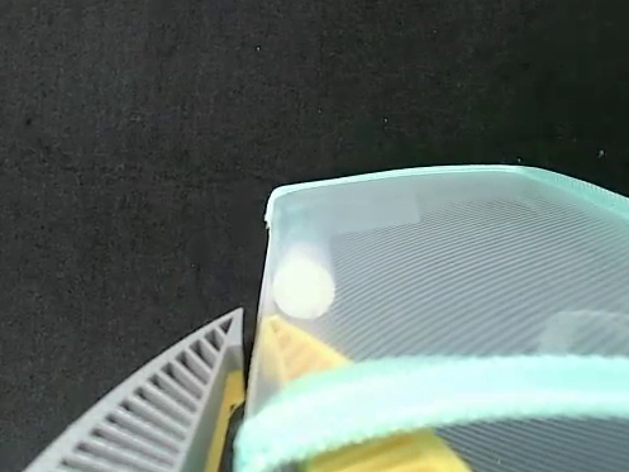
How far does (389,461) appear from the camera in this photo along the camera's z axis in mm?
80

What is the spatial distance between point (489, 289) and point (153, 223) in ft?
0.457

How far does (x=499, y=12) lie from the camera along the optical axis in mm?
250

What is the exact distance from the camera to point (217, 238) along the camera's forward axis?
0.249 m

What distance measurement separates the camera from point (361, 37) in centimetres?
24.7

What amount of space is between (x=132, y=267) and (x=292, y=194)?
0.078 metres

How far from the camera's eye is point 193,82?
244 mm

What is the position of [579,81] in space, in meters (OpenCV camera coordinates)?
(0.111, -0.065, 0.252)

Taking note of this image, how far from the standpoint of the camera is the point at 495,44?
0.820 ft

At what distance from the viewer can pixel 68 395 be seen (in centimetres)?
25.1

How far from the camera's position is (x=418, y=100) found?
250mm

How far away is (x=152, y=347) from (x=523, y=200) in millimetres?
169

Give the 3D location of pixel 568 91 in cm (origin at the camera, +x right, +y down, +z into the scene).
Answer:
(10.7, -6.1, 25.2)

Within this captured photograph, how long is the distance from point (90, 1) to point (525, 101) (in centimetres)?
19.0

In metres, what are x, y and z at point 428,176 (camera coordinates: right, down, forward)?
(0.048, -0.025, 0.246)

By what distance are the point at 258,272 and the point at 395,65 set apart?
0.349 feet

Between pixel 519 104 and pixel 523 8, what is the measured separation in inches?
1.59

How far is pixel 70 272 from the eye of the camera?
0.809ft
